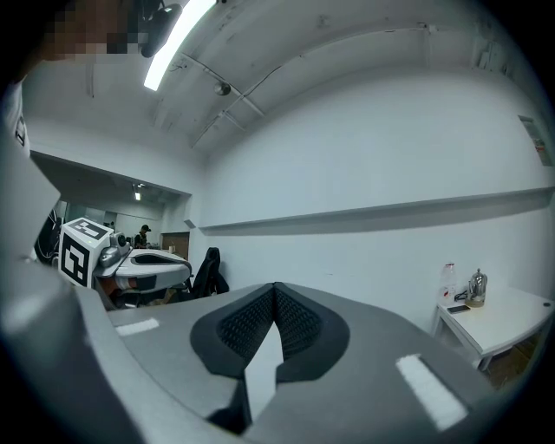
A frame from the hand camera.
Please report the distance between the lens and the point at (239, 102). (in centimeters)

Approximately 144.3 cm.

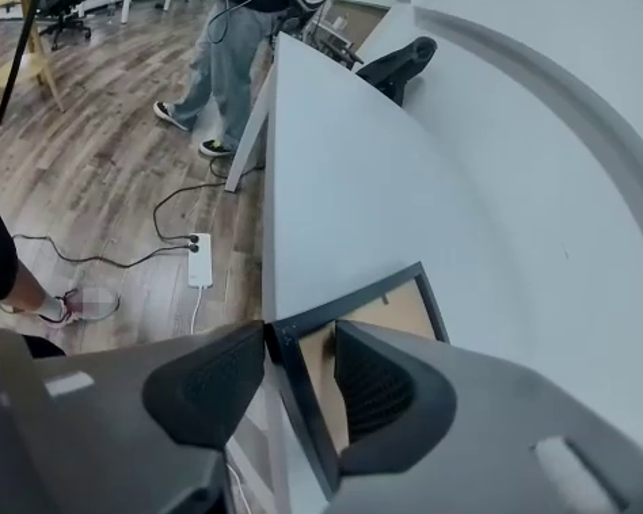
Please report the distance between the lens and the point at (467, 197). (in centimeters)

Approximately 64.1 cm.

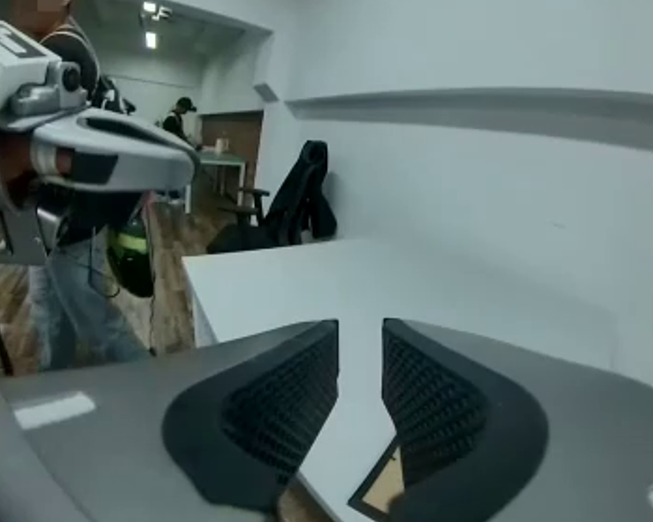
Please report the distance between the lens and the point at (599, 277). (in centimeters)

Approximately 77.8 cm.

